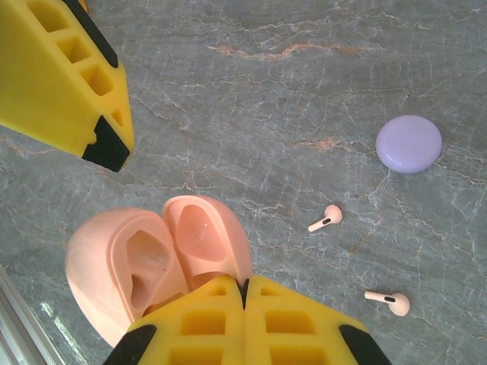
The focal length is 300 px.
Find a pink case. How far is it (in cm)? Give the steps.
Position in the image: (134, 260)
Edges: (74, 295), (236, 217)
Size in pixels = √((236 − 74)² + (295 − 217)²) = 180 px
Real size ≈ 4.9 cm
Distance from the camera = focal length × real size / size in pixels = 300 × 4.9 / 180 = 8.2 cm
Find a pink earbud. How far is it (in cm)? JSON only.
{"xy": [333, 216], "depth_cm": 25.6}
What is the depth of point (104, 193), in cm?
35.8
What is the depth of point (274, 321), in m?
0.07
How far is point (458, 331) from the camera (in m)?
0.22
